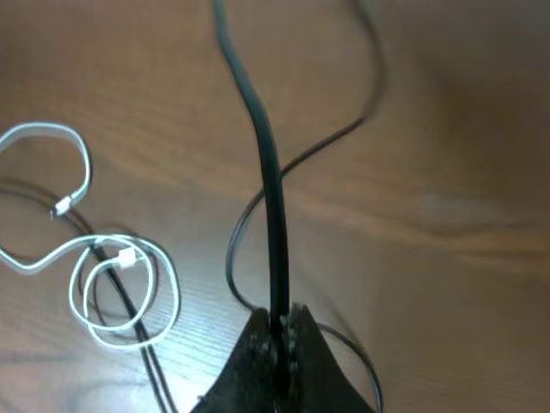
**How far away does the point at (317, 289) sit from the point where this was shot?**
33.1 centimeters.

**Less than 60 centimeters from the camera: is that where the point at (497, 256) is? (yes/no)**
Yes.

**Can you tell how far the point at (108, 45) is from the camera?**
35.5 centimeters.

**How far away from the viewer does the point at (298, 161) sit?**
33.6 centimeters.

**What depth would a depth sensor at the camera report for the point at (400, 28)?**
33.3 centimeters.

